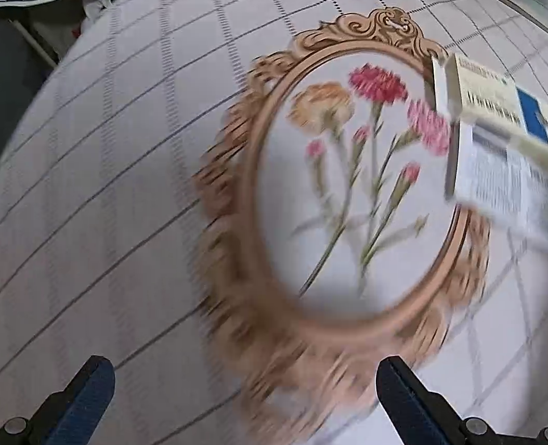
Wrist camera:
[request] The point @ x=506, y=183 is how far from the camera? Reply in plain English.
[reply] It's roughly 22.2 cm from the lens.
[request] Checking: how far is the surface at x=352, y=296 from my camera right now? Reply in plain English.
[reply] I'd say 19.5 cm.
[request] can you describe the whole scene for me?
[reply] a brownish, ornate oval frame with pink and orange flowers inside sits on a pale surface marked with dark lines. a white item with some yellow and blue on it is at the right, partly cut off by the edge of the photo. two black gripper tips poke in from the bottom, and parts of the picture are blurry.
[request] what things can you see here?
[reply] an ornate oval frame with flowers, a white item with a yellow and blue part, a pale lined surface and two black gripper tips.
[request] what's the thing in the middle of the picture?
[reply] an ornate oval frame with flowers in it
